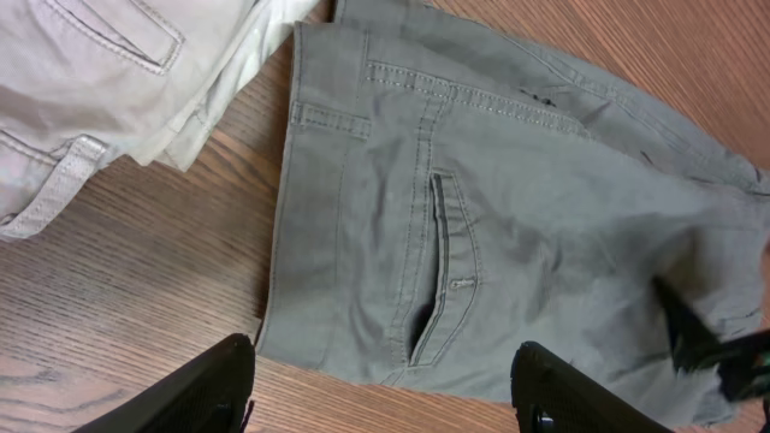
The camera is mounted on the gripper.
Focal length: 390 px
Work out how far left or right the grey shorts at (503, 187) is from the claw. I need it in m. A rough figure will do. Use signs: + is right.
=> 0.08
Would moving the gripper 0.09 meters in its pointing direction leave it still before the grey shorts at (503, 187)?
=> Yes.
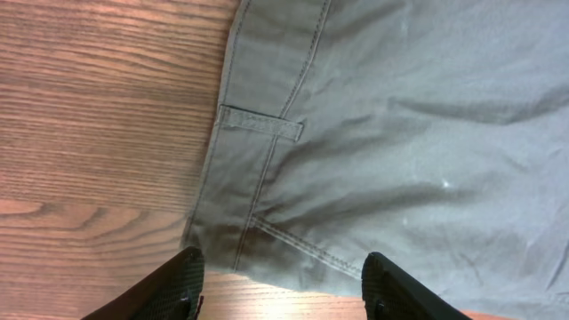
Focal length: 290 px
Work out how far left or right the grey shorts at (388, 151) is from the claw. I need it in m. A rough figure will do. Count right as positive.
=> 0.07
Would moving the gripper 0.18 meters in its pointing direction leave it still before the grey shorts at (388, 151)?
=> No.
